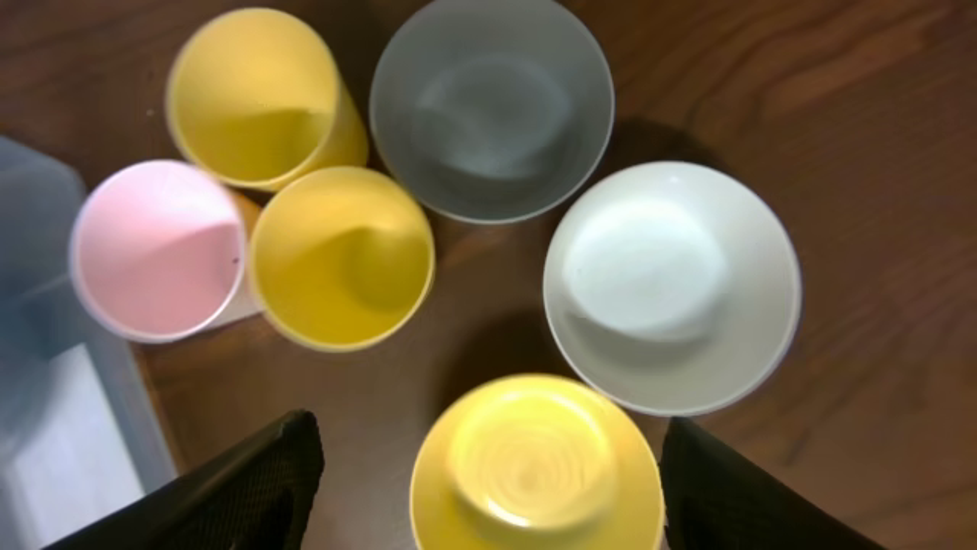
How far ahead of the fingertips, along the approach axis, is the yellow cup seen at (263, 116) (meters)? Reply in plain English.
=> The remaining forward travel before the fingers are even with the yellow cup seen at (263, 116) is 0.20 meters.
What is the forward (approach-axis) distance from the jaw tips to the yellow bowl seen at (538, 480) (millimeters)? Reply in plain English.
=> Ignoring sideways offset, the yellow bowl seen at (538, 480) is ahead of the fingertips along the tool axis by 131 millimeters.
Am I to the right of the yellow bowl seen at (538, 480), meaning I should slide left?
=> no
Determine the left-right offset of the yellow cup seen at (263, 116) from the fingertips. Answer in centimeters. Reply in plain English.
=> To line the gripper up with the yellow cup seen at (263, 116), it needs to move 12 centimeters left.
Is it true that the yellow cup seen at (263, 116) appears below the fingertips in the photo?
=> No.
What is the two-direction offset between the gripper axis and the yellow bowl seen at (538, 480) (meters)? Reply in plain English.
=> Aligning the claw with the yellow bowl seen at (538, 480) in gripper coordinates takes 0.03 meters right and 0.15 meters down.
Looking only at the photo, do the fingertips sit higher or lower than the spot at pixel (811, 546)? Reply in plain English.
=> The fingertips are higher in the photo.
